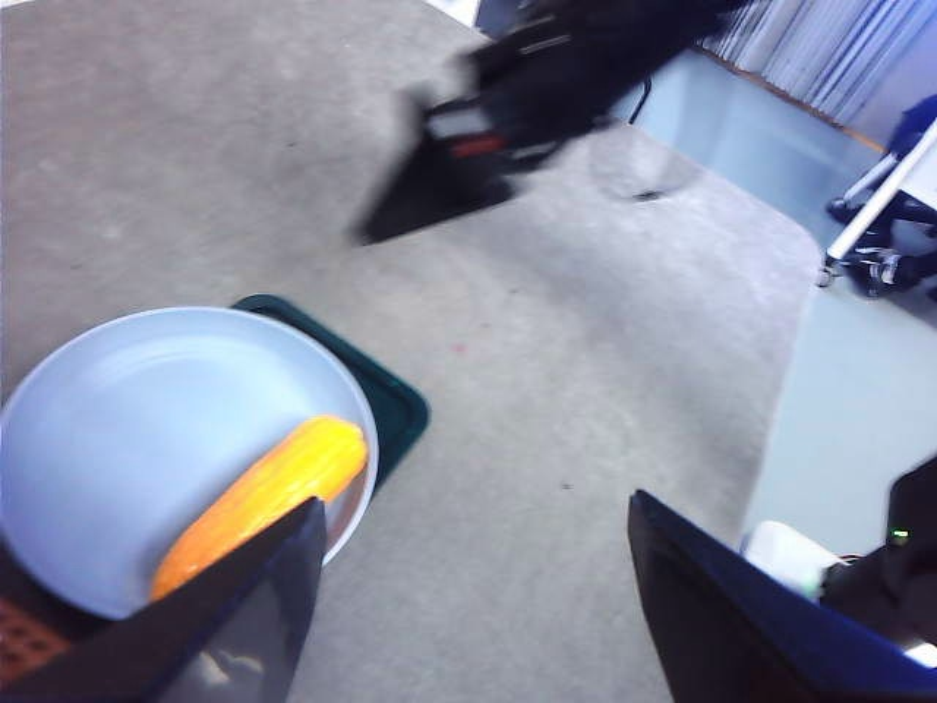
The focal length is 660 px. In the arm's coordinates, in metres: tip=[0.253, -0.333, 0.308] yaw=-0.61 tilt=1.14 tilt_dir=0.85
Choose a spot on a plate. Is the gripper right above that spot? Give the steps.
Plate: at (148, 426)
Spot straight below the gripper: below the image
Error right in the image ≈ -0.147 m
Error up in the image ≈ 0.190 m
Image right, in the arm's axes = (cos(yaw), sin(yaw)) = (cos(-0.61), sin(-0.61)) = (0.820, -0.573)
Image up, in the arm's axes = (-sin(yaw), cos(yaw)) = (0.573, 0.820)
Move = error right × image right + error up × image up = -0.147 × (0.820, -0.573) + 0.190 × (0.573, 0.820) = (-0.012, 0.240) m
Target = tip + move = (0.253, -0.333) + (-0.012, 0.240) = (0.241, -0.093) m
Length of the move = √((-0.012)² + 0.240²) = 0.240 m
Lined up (within 0.02 m)? 0.240 ≥ 0.02, so no
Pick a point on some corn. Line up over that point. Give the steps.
Corn: at (264, 500)
Spot straight below the gripper: below the image
Error right in the image ≈ -0.065 m
Error up in the image ≈ 0.130 m
Image right, in the arm's axes = (cos(yaw), sin(yaw)) = (cos(-0.61), sin(-0.61)) = (0.820, -0.573)
Image up, in the arm's axes = (-sin(yaw), cos(yaw)) = (0.573, 0.820)
Move = error right × image right + error up × image up = -0.065 × (0.820, -0.573) + 0.130 × (0.573, 0.820) = (0.021, 0.144) m
Target = tip + move = (0.253, -0.333) + (0.021, 0.144) = (0.274, -0.189) m
Length of the move = √(0.021² + 0.144²) = 0.146 m
Lined up before moving (within 0.02 m)? 0.146 ≥ 0.02, so no
